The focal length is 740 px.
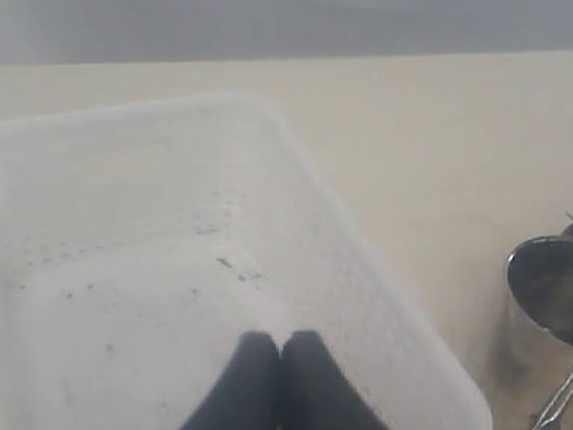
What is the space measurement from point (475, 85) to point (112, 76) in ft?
0.917

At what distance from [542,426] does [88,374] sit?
204mm

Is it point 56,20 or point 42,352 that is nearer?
point 42,352

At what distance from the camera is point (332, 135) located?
51.5 centimetres

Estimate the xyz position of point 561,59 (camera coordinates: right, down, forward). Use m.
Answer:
(0.231, -0.131, 0.625)

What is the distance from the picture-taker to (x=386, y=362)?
0.312 meters

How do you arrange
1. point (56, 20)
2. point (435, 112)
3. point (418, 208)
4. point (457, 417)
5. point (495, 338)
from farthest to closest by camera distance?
point (56, 20), point (435, 112), point (418, 208), point (495, 338), point (457, 417)

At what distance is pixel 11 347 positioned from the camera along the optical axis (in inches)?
13.87

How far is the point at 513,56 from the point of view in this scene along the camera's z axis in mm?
621

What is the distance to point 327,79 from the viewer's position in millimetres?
568

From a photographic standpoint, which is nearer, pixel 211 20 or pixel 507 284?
pixel 507 284

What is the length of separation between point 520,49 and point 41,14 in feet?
1.821

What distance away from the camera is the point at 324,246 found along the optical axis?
0.349 metres

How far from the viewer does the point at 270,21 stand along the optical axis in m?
0.832

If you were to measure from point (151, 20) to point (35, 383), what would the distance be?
550 mm

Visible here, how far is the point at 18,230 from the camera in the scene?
37.8 centimetres

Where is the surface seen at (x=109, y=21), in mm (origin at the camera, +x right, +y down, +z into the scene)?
(-191, -209, 800)

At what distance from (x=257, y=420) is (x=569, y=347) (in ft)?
0.738

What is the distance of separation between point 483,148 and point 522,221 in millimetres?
75

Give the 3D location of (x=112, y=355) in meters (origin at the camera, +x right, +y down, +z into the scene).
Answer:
(-0.083, 0.067, 0.357)

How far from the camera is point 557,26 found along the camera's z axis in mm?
884

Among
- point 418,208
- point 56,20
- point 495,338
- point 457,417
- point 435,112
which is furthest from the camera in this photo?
point 56,20

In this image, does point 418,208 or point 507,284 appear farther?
point 418,208
